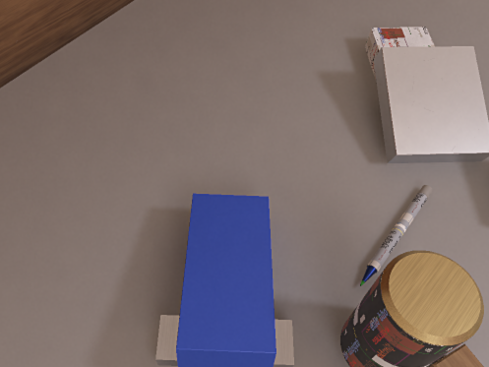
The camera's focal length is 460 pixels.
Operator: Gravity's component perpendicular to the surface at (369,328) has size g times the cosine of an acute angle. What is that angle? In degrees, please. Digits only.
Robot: 90
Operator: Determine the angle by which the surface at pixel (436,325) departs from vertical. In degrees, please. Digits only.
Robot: 90
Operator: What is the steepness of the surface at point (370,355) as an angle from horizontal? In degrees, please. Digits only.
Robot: 90
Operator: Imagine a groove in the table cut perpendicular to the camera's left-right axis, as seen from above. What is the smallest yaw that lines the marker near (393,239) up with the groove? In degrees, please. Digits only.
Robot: 33
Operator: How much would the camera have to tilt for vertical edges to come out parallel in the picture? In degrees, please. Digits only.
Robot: 54
